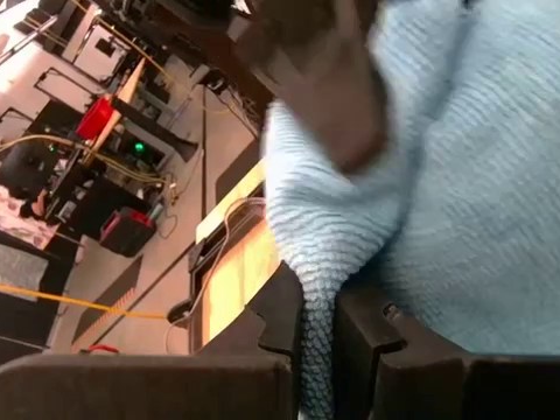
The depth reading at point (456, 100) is 93mm.
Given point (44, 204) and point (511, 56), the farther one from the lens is point (44, 204).
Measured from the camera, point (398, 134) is 92mm away.
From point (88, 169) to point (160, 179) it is 808mm.
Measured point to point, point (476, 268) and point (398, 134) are 39mm apart.
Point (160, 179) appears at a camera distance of 4639mm.
